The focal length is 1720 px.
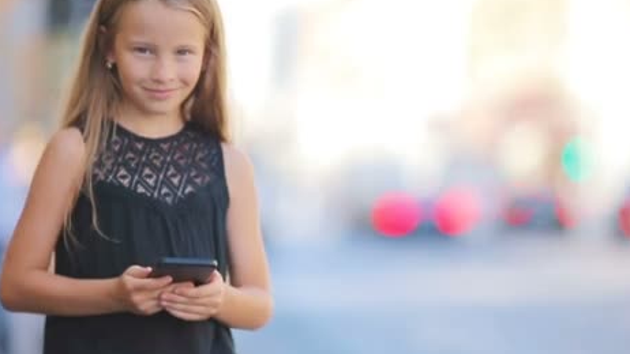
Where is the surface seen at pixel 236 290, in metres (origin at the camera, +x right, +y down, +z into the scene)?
(-0.13, 0.19, 2.93)

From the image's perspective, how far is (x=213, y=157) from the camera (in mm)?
3049

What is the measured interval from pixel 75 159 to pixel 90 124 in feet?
0.25

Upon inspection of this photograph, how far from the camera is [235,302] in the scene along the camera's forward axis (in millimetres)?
2927

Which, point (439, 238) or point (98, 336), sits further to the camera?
point (439, 238)

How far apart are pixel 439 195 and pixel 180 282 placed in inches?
1872

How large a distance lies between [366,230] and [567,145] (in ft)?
31.9

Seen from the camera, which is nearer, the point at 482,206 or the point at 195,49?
the point at 195,49

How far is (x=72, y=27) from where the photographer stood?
3258 cm

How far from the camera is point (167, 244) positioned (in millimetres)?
2901

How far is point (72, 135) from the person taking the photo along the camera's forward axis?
2.96 meters

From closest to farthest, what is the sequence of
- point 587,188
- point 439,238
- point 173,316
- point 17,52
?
point 173,316, point 17,52, point 439,238, point 587,188

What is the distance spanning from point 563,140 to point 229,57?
74.4 metres

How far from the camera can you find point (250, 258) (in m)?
3.07

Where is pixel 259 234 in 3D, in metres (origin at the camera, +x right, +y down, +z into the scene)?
(-0.10, 0.10, 3.09)

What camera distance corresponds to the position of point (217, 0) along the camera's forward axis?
10.1 feet

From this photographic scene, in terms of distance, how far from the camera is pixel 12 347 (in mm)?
13742

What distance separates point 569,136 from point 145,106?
74.3m

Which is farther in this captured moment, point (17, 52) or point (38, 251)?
point (17, 52)

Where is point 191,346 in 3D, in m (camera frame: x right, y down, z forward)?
(-0.21, 0.29, 2.90)

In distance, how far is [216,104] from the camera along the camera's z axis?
10.2 ft

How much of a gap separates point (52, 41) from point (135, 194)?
133 feet

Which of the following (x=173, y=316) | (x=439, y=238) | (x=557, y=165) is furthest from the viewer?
(x=557, y=165)
